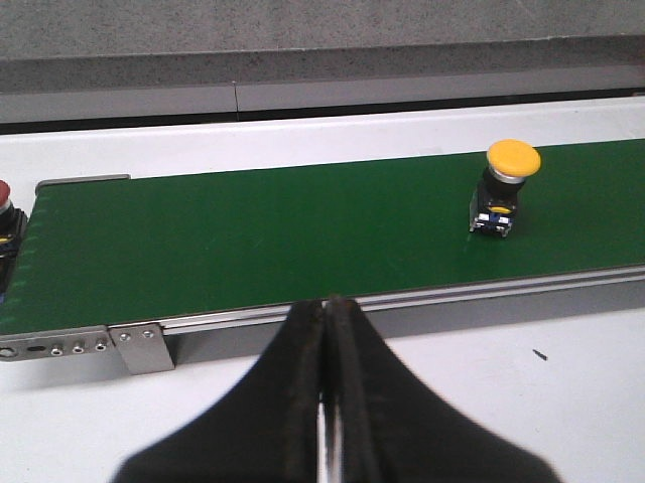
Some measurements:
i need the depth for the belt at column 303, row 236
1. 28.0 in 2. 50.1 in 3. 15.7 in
3.

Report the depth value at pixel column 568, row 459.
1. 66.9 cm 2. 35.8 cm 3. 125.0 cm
2.

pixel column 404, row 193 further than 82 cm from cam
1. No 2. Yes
1.

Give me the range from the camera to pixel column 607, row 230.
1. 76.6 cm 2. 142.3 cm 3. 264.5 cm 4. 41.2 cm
4.

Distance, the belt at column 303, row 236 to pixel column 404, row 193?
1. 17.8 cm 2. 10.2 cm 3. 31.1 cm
2.

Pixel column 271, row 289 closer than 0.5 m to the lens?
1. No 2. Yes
2.

